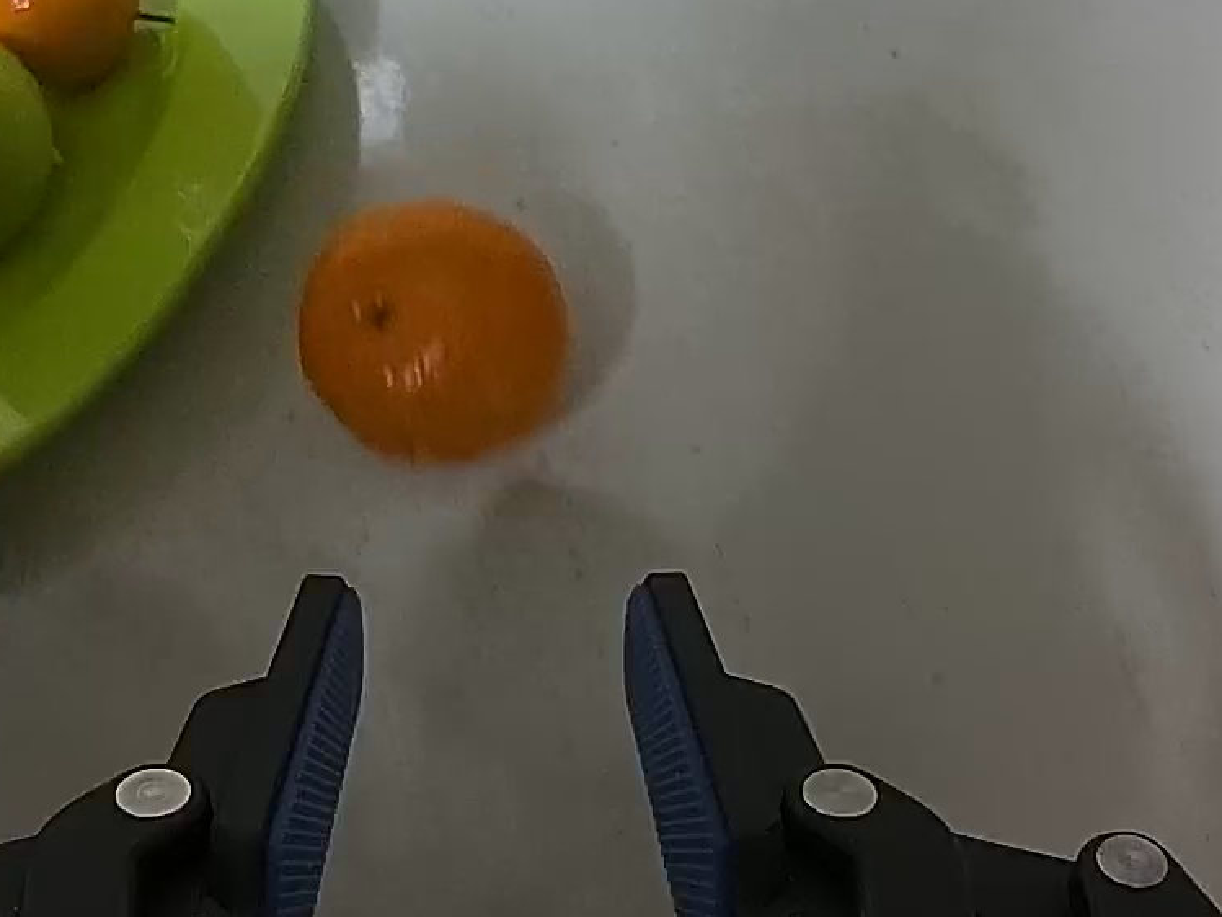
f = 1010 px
### What's the actual width across the lone orange, in millimeters? Just the number.
42

### Could you estimate how far the lone orange is from the camera, in millimeters? Just the number.
144

